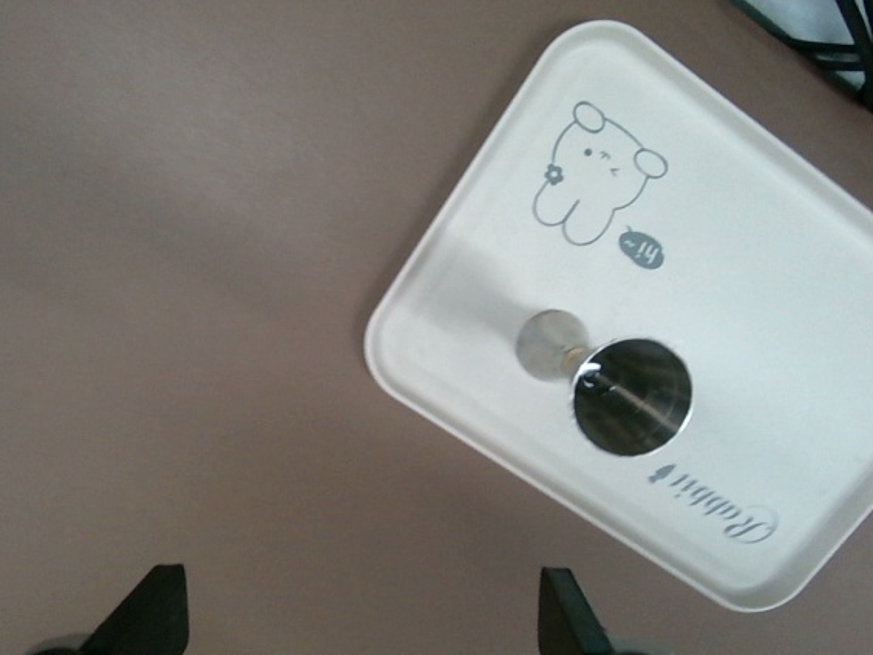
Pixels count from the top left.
[INFO] fingertips to the tray located at (623,201): 257 mm
